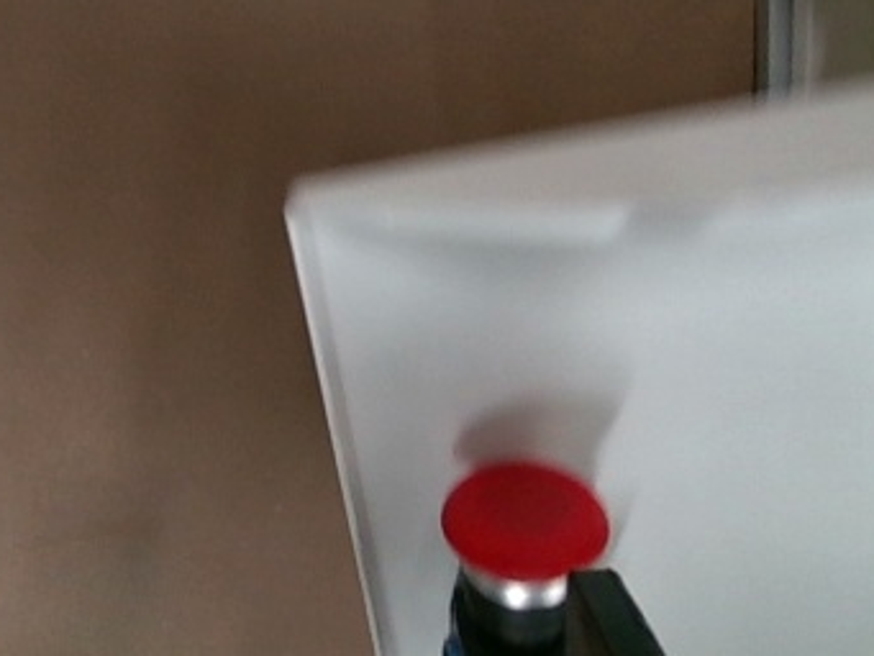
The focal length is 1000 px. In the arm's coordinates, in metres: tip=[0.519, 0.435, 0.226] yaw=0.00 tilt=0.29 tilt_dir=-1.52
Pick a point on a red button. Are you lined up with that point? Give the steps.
Red button: at (521, 518)
Where the gripper would land: (296, 153)
Gap right in the picture ≈ 0.055 m
Gap up in the picture ≈ -0.037 m
Picture right, in the arm's axes = (cos(yaw), sin(yaw)) = (cos(0.00), sin(0.00)) = (1.000, 0.000)
Picture up, in the arm's axes = (-sin(yaw), cos(yaw)) = (0.000, 1.000)
Move = gap right * picture right + gap up * picture up = 0.055 * (1.000, 0.000) + (-0.037) * (0.000, 1.000) = (0.055, -0.037) m
Target = tip + move = (0.519, 0.435) + (0.055, -0.037) = (0.574, 0.398) m
Distance to move = sqrt(0.055^2 + (-0.037)^2) = 0.066 m
Lined up (within 0.02 m)? 0.066 >= 0.02, so no
